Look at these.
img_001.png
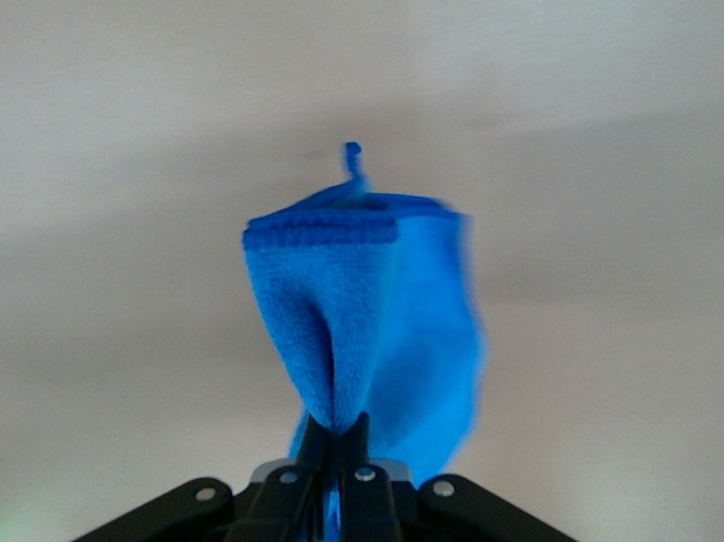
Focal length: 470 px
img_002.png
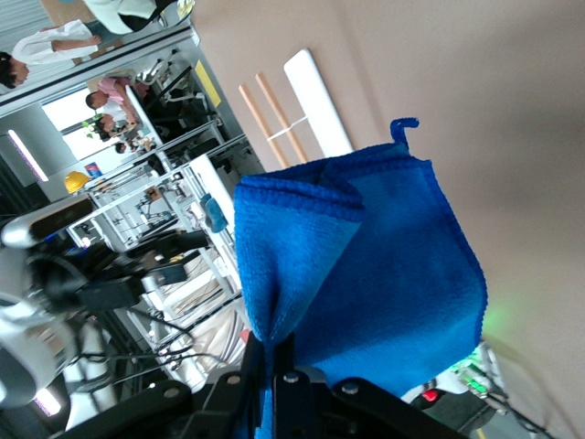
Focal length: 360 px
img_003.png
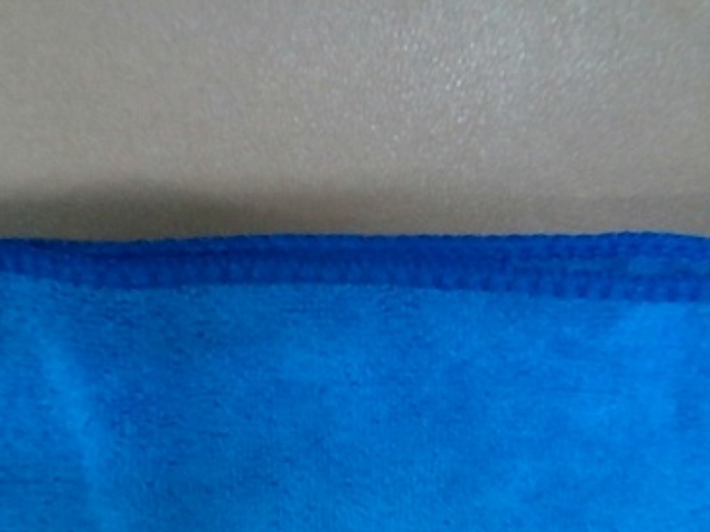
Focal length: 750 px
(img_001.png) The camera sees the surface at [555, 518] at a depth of 19 inches.
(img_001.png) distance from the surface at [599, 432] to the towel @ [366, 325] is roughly 15 inches
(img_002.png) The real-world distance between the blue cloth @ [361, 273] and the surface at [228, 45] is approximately 40 inches.
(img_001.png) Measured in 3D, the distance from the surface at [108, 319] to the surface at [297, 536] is 18 inches.
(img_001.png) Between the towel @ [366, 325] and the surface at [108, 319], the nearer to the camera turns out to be the towel @ [366, 325].
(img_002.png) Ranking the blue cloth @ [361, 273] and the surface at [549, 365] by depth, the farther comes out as the surface at [549, 365].
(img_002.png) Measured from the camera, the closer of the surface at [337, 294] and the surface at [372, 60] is the surface at [337, 294].
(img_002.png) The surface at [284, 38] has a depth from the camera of 29 inches.
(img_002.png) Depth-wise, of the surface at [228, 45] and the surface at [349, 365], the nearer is the surface at [349, 365].
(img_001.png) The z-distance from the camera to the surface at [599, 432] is 17 inches.
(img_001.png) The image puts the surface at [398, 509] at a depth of 4 inches.
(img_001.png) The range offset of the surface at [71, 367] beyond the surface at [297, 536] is 16 inches.
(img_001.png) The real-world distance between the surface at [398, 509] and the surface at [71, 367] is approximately 20 inches.
